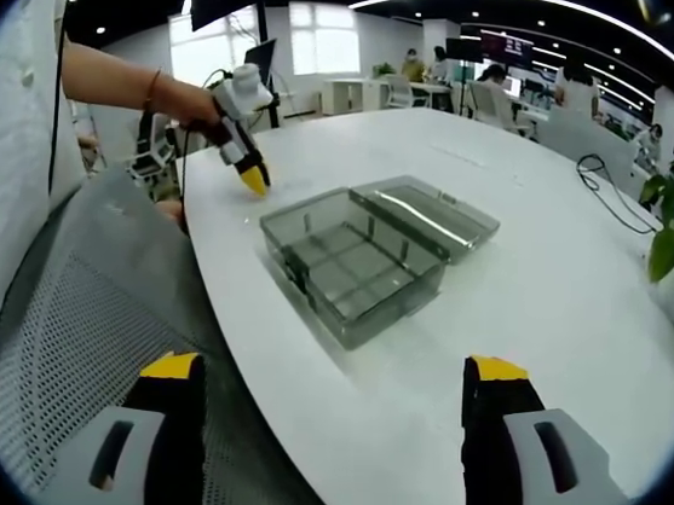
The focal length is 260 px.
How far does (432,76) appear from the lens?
3236 millimetres

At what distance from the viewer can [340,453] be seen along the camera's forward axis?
0.13 meters

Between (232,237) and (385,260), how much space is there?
0.651ft

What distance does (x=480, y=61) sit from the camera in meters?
2.27

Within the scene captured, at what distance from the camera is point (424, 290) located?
209 mm

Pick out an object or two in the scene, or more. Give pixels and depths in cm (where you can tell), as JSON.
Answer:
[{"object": "mesh chair", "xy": [80, 312]}, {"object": "box", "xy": [353, 259], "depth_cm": 27.6}]

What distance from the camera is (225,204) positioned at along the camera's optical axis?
0.39 meters

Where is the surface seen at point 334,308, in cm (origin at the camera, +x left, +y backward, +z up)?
(0.2, -17.5, -3.9)

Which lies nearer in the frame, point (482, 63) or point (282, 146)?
point (282, 146)

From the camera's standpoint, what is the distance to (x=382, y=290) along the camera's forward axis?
0.24m

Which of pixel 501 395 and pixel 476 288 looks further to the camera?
pixel 476 288

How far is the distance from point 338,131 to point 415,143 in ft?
0.81

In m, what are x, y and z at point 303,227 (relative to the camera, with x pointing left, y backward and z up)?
(0.040, -0.301, 0.029)

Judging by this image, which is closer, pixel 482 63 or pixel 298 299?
pixel 298 299

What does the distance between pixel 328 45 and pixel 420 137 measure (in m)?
5.05

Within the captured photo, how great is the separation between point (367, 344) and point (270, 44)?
39.88 inches

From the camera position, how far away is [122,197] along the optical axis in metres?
0.22

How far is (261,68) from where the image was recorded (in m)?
0.76
